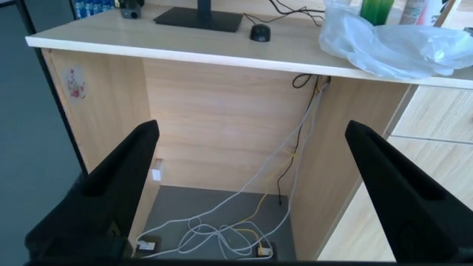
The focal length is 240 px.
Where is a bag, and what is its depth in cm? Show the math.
Pixel: (403, 52)
Edges: (388, 77), (400, 25)
Size in the image = √((400 - 388)² + (77 - 25)²) = 53 px
Actual size ≈ 8.8 cm
Distance = focal length × actual size / size in the image = 240 × 8.8 / 53 = 39.8 cm
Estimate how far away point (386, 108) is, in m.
0.573
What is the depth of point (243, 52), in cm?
50.4
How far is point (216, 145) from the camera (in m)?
1.167
